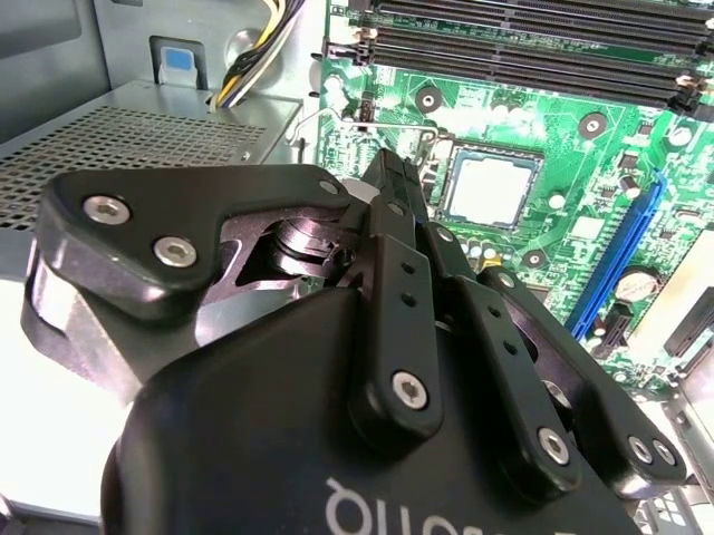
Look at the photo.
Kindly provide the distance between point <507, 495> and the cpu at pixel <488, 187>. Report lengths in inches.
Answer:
6.7in
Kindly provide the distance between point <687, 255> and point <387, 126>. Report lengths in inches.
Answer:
6.8in
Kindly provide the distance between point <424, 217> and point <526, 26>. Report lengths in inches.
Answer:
3.9in
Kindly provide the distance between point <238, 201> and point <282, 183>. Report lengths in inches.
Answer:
0.7in
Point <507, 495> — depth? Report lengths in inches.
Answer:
2.7in
